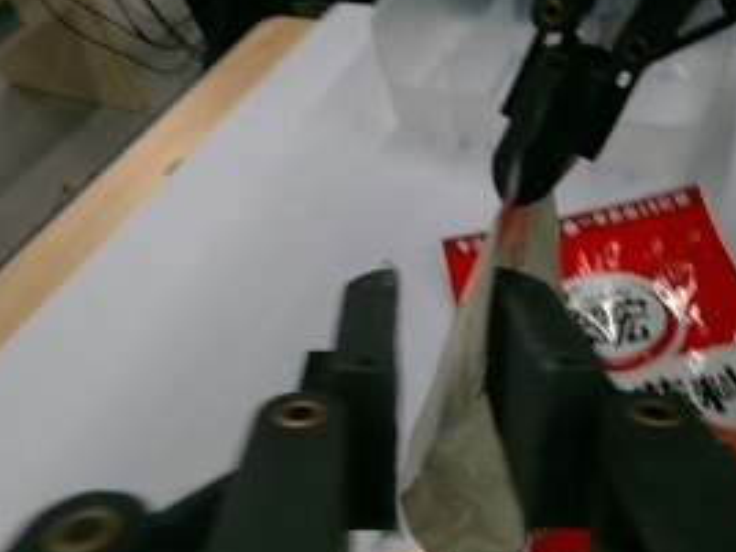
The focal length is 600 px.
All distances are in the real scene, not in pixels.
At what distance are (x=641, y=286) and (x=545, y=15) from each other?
0.768ft

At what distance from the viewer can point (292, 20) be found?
0.66 m

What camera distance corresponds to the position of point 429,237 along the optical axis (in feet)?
1.31

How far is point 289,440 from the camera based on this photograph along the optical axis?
67mm

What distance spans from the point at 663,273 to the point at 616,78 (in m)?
0.23

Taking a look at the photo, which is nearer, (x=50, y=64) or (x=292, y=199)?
(x=292, y=199)

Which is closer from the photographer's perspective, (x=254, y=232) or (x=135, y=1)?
(x=254, y=232)

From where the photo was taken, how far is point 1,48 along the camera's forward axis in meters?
1.34

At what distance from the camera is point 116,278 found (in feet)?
1.39

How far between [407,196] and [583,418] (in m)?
0.36

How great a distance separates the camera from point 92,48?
1.57m

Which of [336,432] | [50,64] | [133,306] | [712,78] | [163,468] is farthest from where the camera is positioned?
[50,64]

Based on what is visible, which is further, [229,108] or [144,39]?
[144,39]

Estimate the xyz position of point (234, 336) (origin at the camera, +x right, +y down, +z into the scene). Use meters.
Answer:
(-0.083, 0.038, 0.375)

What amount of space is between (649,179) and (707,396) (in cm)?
16.6

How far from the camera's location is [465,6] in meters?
0.50

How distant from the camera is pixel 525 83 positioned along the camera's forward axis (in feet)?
0.49

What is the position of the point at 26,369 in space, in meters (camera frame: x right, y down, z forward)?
(-0.220, 0.060, 0.387)

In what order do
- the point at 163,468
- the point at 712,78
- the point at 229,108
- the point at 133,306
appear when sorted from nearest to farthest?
the point at 163,468 → the point at 133,306 → the point at 712,78 → the point at 229,108

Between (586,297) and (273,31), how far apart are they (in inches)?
18.73

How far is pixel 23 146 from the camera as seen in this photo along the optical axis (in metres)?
1.66

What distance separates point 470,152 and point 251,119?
7.74 inches

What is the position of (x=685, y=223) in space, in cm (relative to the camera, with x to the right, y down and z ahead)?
(18.8, -3.1, 34.7)
